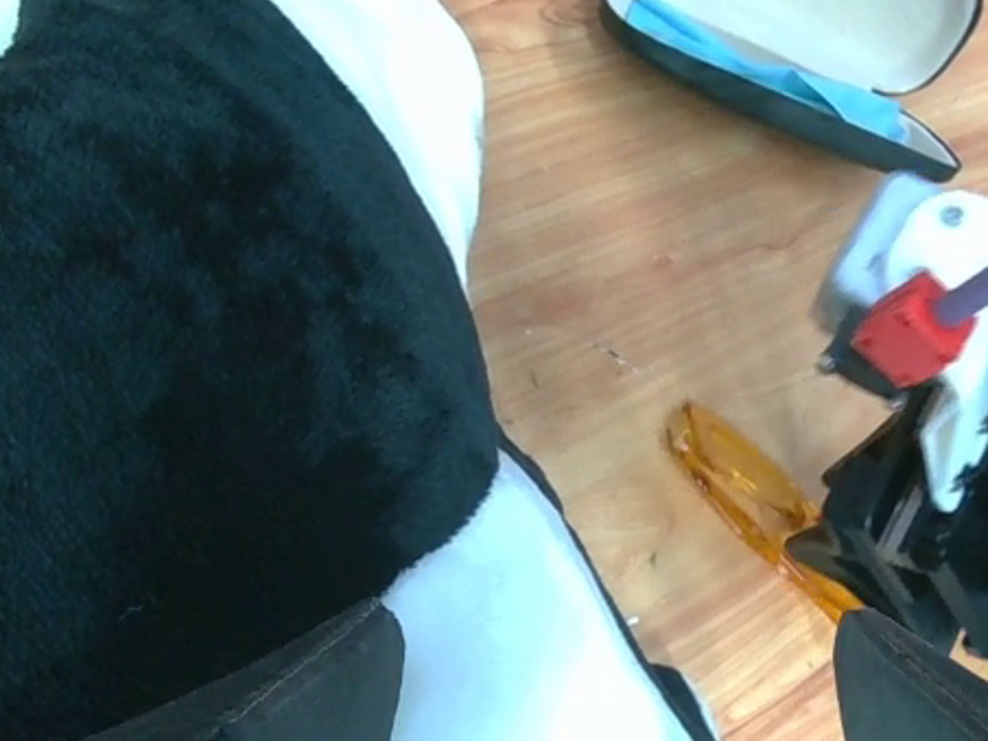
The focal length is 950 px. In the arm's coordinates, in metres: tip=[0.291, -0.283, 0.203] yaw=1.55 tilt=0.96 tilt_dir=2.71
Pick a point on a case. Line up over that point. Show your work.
Case: pixel (849, 27)
Where the gripper would land: (513, 589)
Gap right in the image ≈ 0.200 m
Gap up in the image ≈ 0.212 m
Image right, in the arm's axes = (cos(yaw), sin(yaw)) = (cos(1.55), sin(1.55)) = (0.021, 1.000)
Image up, in the arm's axes = (-sin(yaw), cos(yaw)) = (-1.000, 0.021)
Move = gap right * image right + gap up * image up = 0.200 * (0.021, 1.000) + 0.212 * (-1.000, 0.021) = (-0.208, 0.204) m
Goal = tip + move = (0.291, -0.283) + (-0.208, 0.204) = (0.083, -0.079) m
Distance to move = sqrt((-0.208)^2 + 0.204^2) = 0.291 m
Lined up already (within 0.02 m)? 0.291 >= 0.02, so no
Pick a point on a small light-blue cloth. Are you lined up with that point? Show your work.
Small light-blue cloth: pixel (862, 108)
Where the gripper would land: (513, 589)
Gap right in the image ≈ 0.190 m
Gap up in the image ≈ 0.170 m
Image right, in the arm's axes = (cos(yaw), sin(yaw)) = (cos(1.55), sin(1.55)) = (0.021, 1.000)
Image up, in the arm's axes = (-sin(yaw), cos(yaw)) = (-1.000, 0.021)
Move = gap right * image right + gap up * image up = 0.190 * (0.021, 1.000) + 0.170 * (-1.000, 0.021) = (-0.166, 0.194) m
Goal = tip + move = (0.291, -0.283) + (-0.166, 0.194) = (0.125, -0.089) m
Distance to move = sqrt((-0.166)^2 + 0.194^2) = 0.255 m
Lined up (within 0.02 m)? 0.255 >= 0.02, so no
